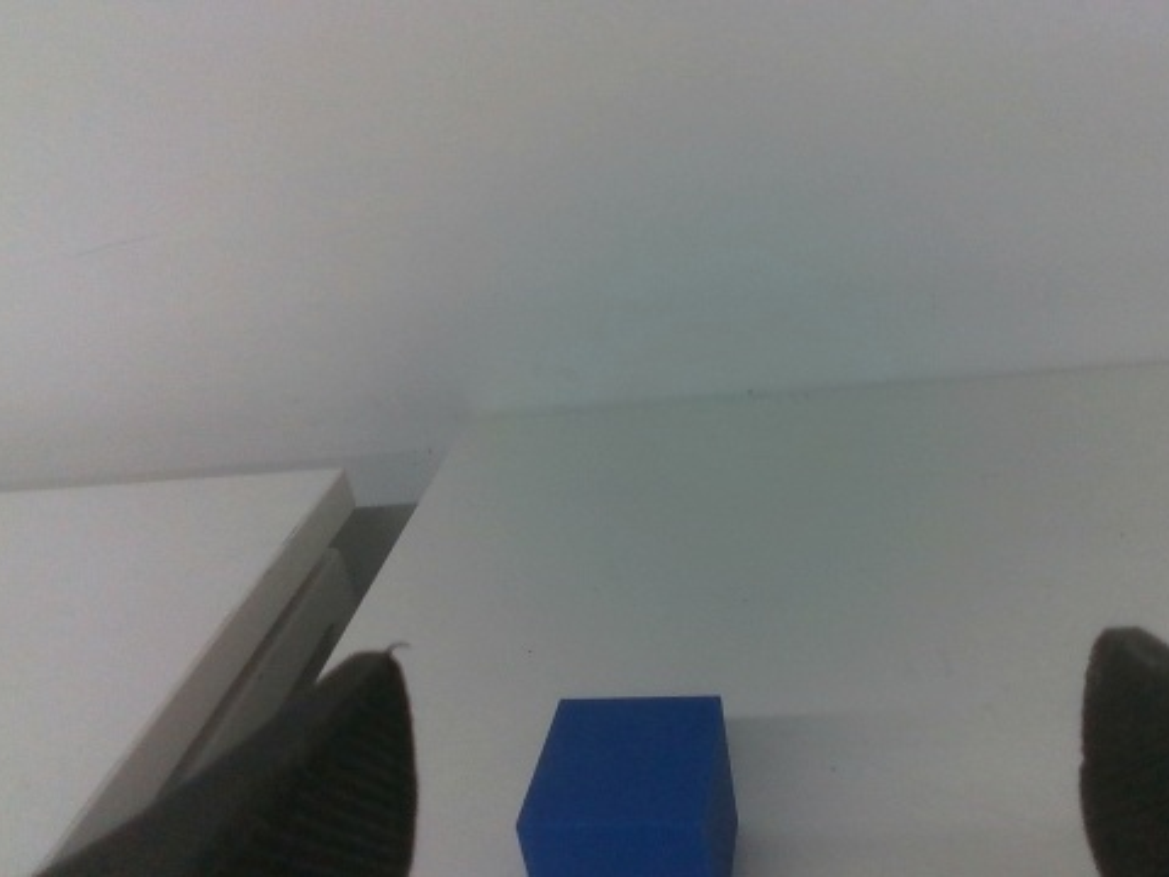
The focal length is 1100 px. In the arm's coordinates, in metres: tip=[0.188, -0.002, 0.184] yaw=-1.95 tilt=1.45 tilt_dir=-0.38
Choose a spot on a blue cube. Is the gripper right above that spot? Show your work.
Blue cube: pixel (627, 812)
Spot straight below the gripper: below the picture
Error right in the picture ≈ -0.036 m
Error up in the picture ≈ 0.122 m
Picture right, in the arm's axes = (cos(yaw), sin(yaw)) = (cos(-1.95), sin(-1.95)) = (-0.370, -0.929)
Picture up, in the arm's axes = (-sin(yaw), cos(yaw)) = (0.929, -0.370)
Move = error right × picture right + error up × picture up = -0.036 × (-0.370, -0.929) + 0.122 × (0.929, -0.370) = (0.127, -0.012) m
New position = tip + move = (0.188, -0.002) + (0.127, -0.012) = (0.315, -0.014) m
Distance to move = √(0.127² + (-0.012)²) = 0.128 m
Lined up (within 0.02 m)? 0.128 ≥ 0.02, so no
